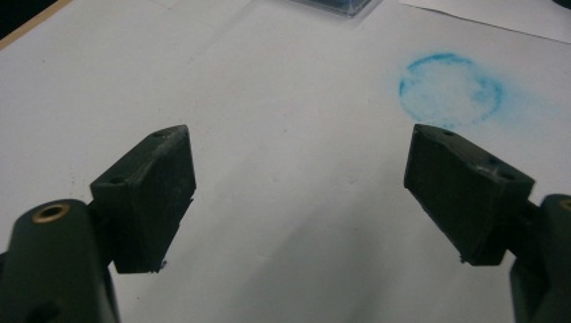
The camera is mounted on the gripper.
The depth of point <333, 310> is 10.8 centimetres.
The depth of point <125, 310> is 12.7 centimetres.
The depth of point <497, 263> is 7.5 centimetres.
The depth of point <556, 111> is 12.5 centimetres.
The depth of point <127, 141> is 18.3 centimetres.
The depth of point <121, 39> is 25.4 centimetres.
